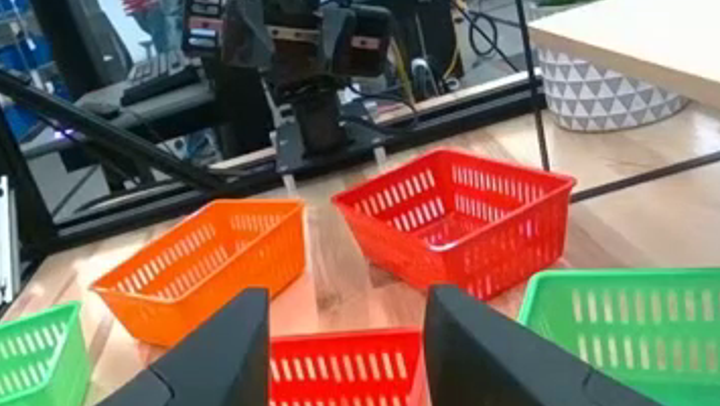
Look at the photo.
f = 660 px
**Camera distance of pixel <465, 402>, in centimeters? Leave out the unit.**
8.9

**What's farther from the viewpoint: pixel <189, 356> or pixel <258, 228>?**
pixel <258, 228>

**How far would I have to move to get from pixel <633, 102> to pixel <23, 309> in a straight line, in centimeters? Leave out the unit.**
59.9

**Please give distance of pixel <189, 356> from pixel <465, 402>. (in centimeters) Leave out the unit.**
3.7

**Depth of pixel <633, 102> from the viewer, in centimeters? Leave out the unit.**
61.8

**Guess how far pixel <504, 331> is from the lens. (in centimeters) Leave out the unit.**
8.8

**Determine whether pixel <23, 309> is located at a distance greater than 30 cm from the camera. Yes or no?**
Yes.

